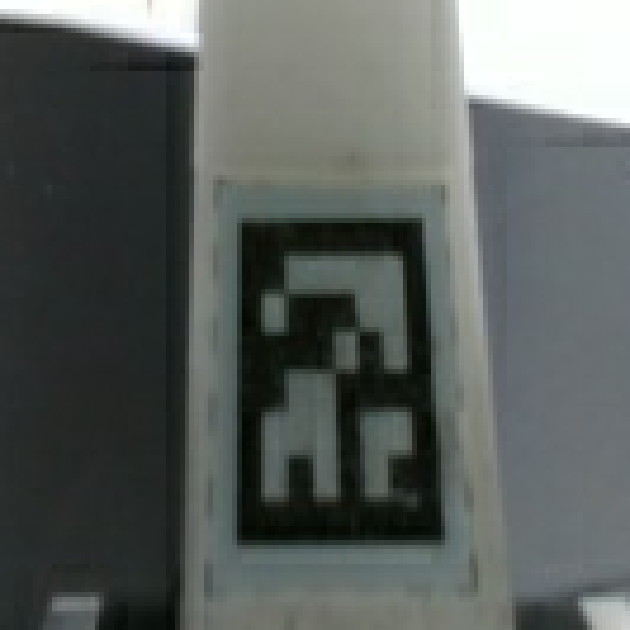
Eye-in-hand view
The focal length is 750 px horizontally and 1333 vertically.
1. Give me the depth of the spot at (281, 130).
8.0 cm
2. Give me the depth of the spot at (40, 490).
33.0 cm
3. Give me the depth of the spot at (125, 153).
22.5 cm
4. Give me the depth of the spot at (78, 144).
22.2 cm
